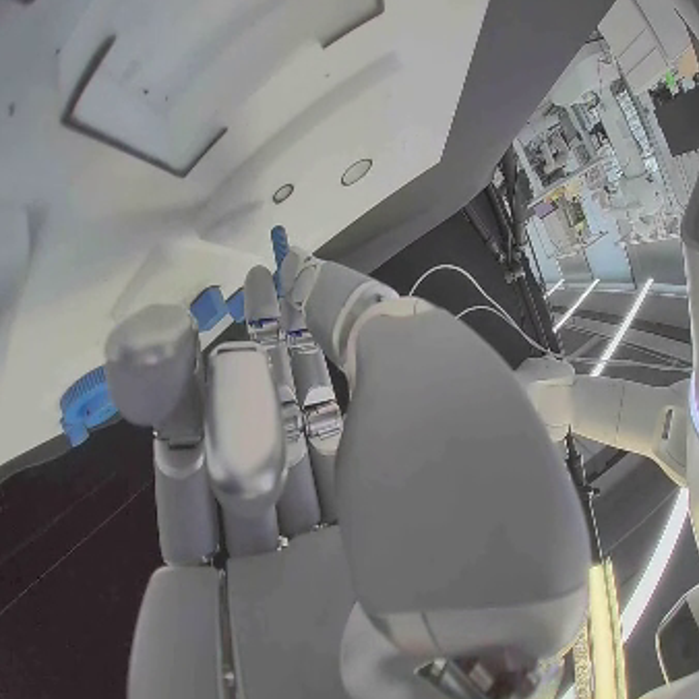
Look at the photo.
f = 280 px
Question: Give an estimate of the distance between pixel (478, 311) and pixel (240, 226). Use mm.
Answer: approximately 622 mm

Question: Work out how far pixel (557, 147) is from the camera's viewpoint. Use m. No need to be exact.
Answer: approximately 2.40 m

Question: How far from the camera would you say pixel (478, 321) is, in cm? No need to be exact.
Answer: approximately 64 cm

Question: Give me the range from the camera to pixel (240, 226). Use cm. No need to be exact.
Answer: approximately 14 cm

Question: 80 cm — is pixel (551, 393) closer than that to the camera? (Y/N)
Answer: Y

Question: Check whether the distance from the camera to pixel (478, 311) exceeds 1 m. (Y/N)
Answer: N

